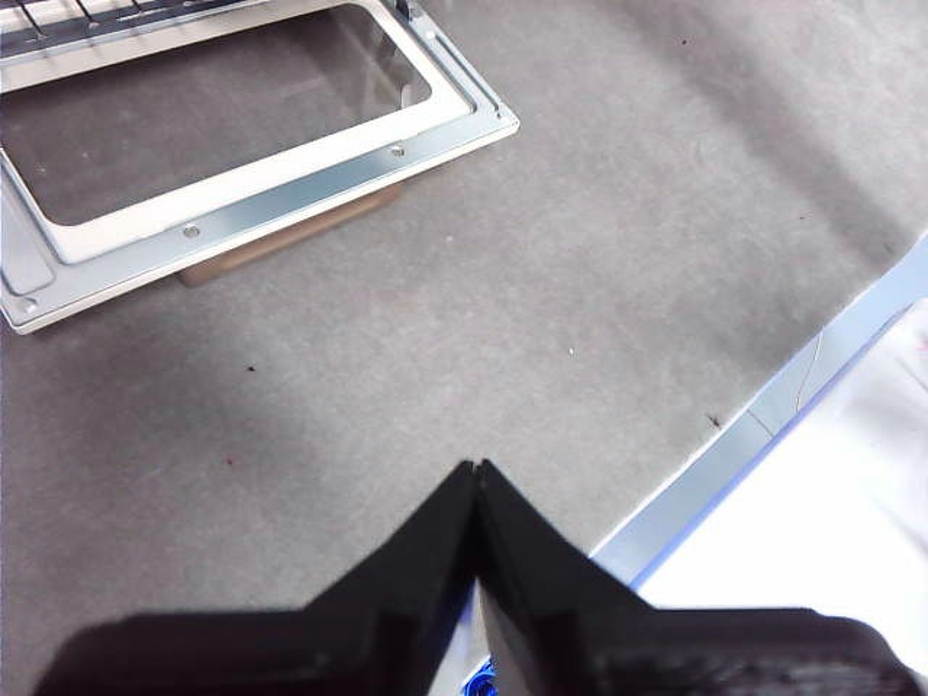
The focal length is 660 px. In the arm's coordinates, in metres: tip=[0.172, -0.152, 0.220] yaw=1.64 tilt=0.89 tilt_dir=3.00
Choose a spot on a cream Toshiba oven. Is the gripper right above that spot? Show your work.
Cream Toshiba oven: pixel (176, 131)
Where the gripper would land: (362, 632)
Error right in the image: about -0.132 m
Error up in the image: about 0.274 m
Image right, in the arm's axes = (cos(yaw), sin(yaw)) = (cos(1.64), sin(1.64)) = (-0.069, 0.998)
Image up, in the arm's axes = (-sin(yaw), cos(yaw)) = (-0.998, -0.069)
Move = error right * image right + error up * image up = -0.132 * (-0.069, 0.998) + 0.274 * (-0.998, -0.069) = (-0.264, -0.151) m
Goal = tip + move = (0.172, -0.152) + (-0.264, -0.151) = (-0.092, -0.303) m
Distance to move = sqrt((-0.264)^2 + (-0.151)^2) = 0.304 m
Lined up (within 0.02 m)? 0.304 >= 0.02, so no
